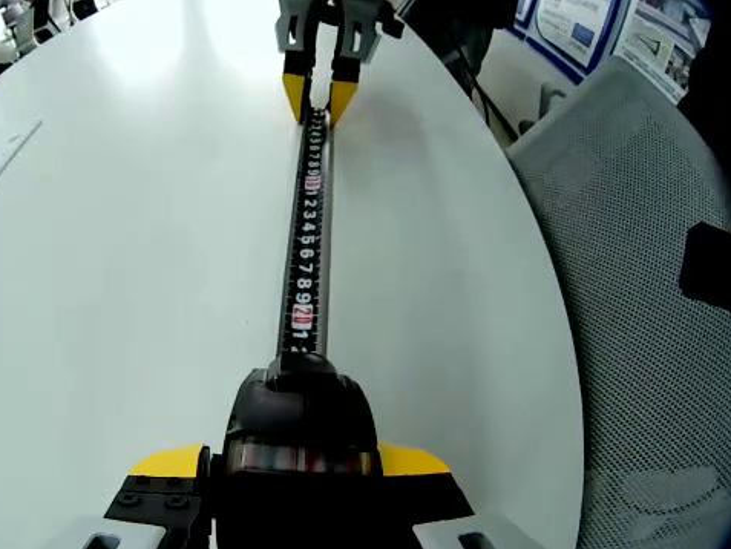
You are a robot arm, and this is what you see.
Compute the depth of the tape measure case at column 295, row 500 in camera coordinates. Use mm. A rough figure will do. Answer in a sentence.
=> The tape measure case at column 295, row 500 appears at a camera distance of 61 millimeters.
Compute the depth of the point at column 492, row 310 in camera coordinates. Use mm. A rough figure will do. Answer in a sentence.
=> The point at column 492, row 310 appears at a camera distance of 208 millimeters.
Compute the depth of the point at column 184, row 474 in camera coordinates. Use mm. A rough figure will do. Answer in a sentence.
=> The point at column 184, row 474 appears at a camera distance of 67 millimeters.
Compute the depth of the point at column 83, row 312 in camera coordinates. Use mm. A rough figure will do. Answer in a sentence.
=> The point at column 83, row 312 appears at a camera distance of 143 millimeters.
